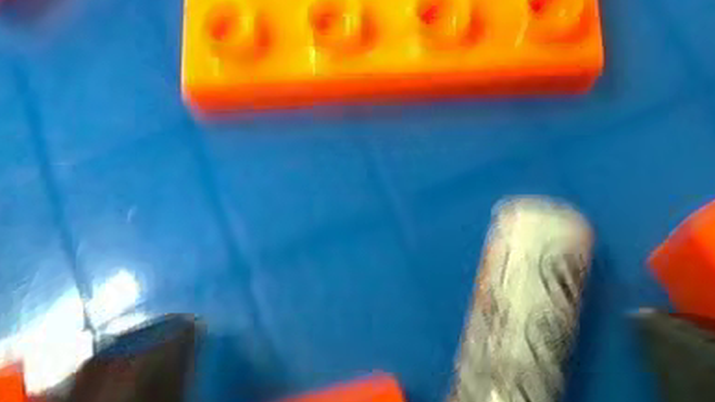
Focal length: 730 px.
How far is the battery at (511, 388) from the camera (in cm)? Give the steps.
Physical span ~ 1.4 cm
Edge pixels: (453, 376), (558, 399)
Span in the image = sqrt((558 - 453)**2 + (399 - 376)**2) = 107 px
Depth = focal length * physical span / span in the image = 730 * 1.4 / 107 = 9.6 cm
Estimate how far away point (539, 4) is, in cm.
11.1
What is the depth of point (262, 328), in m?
0.11
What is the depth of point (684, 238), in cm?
9.8
